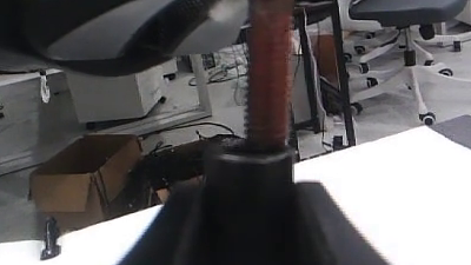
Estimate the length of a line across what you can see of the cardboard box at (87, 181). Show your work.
Actual size ≈ 41.7 cm
Edges: (43, 212), (139, 146)
Size in the image = √((139 - 43)² + (212 - 146)²) = 116 px
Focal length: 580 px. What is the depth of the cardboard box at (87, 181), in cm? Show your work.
Depth = focal length · actual size / size in the image = 580 · 41.7 / 116 = 208.5 cm
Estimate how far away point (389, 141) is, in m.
0.792
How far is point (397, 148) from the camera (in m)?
0.764
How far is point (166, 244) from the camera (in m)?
0.090
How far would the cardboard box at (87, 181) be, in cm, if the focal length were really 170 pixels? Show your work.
Depth = focal length · actual size / size in the image = 170 · 41.7 / 116 = 61.1 cm
